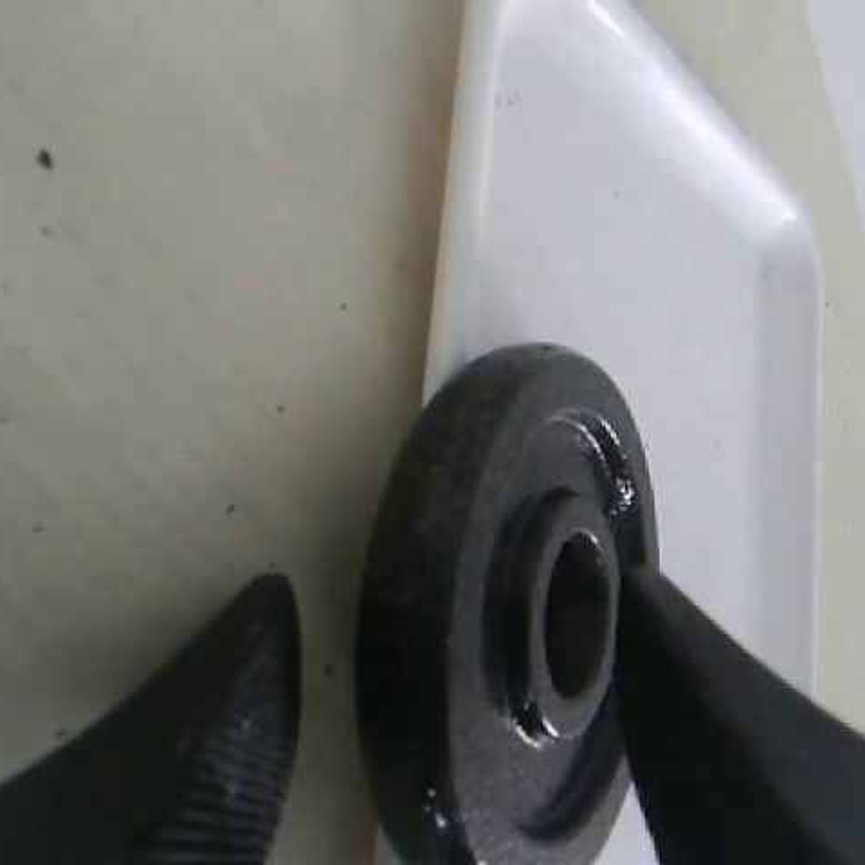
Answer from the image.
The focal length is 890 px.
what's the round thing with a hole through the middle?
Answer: It looks like a dark weight plate, a thick disc with a raised hub.
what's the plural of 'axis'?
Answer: The plural of 'axis' is 'axes'.
The white tray at (x=646, y=271): lateral and vertical shift needed to align the TCP? Report lengths in cm.
Answer: Right 4.8 cm, then up 2.3 cm.
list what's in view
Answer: dark disc, white tray, gripper fingers, pale speckled surface
How far in front of the tool tip does the white tray at (x=646, y=271) sit along the gripper's pointing direction, ignoring sideways offset? Report lengths in cm.
Answer: 11.7 cm.
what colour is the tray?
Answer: The tray is white.
